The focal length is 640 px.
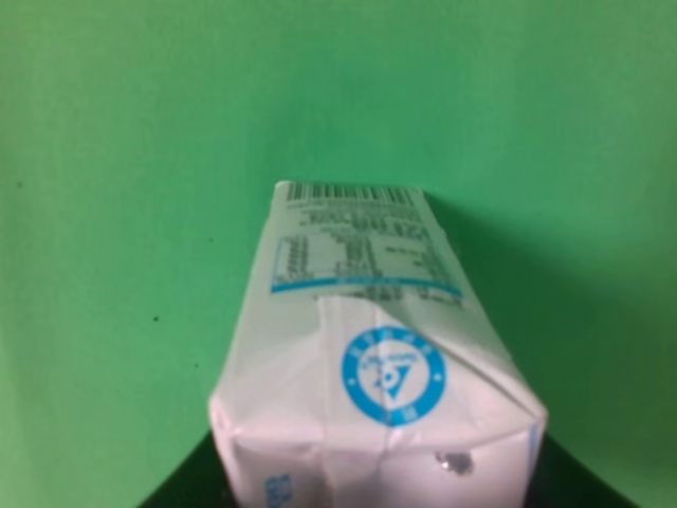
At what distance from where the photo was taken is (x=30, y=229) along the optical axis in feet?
0.630

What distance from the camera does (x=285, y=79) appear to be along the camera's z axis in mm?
178

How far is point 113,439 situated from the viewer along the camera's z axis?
0.701 ft

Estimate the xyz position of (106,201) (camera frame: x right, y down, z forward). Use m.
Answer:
(-0.068, -0.017, 0.189)

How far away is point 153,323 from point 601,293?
0.139 meters

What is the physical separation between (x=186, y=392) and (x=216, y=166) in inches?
2.95

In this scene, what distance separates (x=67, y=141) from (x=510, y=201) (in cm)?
12.9

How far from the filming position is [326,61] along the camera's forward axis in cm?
17.7

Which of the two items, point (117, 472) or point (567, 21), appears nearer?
point (567, 21)

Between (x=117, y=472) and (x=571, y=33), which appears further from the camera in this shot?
(x=117, y=472)

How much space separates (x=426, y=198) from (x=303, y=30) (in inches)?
2.28

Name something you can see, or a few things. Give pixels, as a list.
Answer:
- carton (366, 348)

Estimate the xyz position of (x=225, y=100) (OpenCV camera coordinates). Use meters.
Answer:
(-0.031, -0.045, 0.180)

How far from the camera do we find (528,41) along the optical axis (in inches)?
6.89

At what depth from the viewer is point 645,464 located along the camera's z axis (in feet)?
0.704

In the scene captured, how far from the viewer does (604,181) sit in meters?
0.186

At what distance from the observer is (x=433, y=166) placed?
7.26 inches

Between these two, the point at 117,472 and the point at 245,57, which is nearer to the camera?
the point at 245,57
